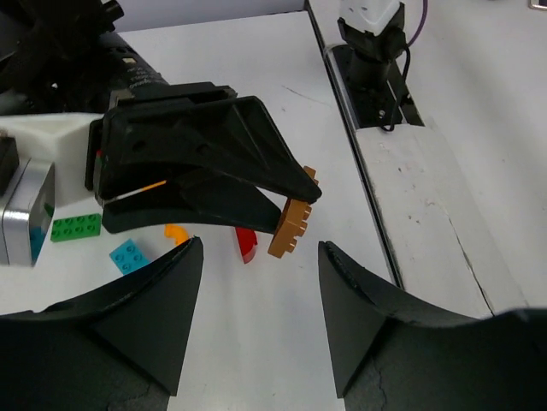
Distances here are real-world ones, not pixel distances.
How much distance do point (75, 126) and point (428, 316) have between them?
165mm

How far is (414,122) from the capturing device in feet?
1.762

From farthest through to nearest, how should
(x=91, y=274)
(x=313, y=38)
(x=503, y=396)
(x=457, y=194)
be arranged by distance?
(x=313, y=38) → (x=457, y=194) → (x=91, y=274) → (x=503, y=396)

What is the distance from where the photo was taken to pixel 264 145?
0.695 ft

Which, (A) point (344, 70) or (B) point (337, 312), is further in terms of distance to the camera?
(A) point (344, 70)

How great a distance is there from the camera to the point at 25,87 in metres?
0.193

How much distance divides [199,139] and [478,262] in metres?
0.409

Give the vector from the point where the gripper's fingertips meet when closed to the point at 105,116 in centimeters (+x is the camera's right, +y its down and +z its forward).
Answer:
(-7.1, -6.0, 0.3)

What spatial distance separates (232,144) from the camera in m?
0.199

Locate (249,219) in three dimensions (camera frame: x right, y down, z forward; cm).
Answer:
(-1.5, 0.8, 22.3)

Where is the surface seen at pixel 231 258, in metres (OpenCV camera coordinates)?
(-0.054, 0.066, 0.437)

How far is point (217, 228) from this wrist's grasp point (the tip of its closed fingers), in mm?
316

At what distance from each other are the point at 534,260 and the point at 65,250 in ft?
2.049

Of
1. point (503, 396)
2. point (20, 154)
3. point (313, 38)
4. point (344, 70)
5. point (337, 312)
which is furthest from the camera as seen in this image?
point (313, 38)

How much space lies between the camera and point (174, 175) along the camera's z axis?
21.7 cm

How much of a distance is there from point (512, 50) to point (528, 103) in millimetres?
132

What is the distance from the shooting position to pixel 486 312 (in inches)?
15.42

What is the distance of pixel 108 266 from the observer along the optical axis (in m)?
0.436

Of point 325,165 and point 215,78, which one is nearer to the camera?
point 325,165

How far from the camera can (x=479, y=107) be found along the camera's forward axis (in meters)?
0.558

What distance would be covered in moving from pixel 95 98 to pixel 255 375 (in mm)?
318

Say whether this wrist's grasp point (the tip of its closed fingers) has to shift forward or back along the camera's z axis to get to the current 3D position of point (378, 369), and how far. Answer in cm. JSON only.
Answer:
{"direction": "back", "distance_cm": 8.2}

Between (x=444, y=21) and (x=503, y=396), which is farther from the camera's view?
(x=444, y=21)

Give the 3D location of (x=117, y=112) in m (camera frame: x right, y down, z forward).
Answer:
(-0.070, -0.043, 0.151)

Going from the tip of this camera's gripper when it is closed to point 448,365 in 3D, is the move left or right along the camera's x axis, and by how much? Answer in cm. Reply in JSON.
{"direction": "right", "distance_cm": 3.1}

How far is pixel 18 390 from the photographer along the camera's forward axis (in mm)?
49

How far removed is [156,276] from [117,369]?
31 mm
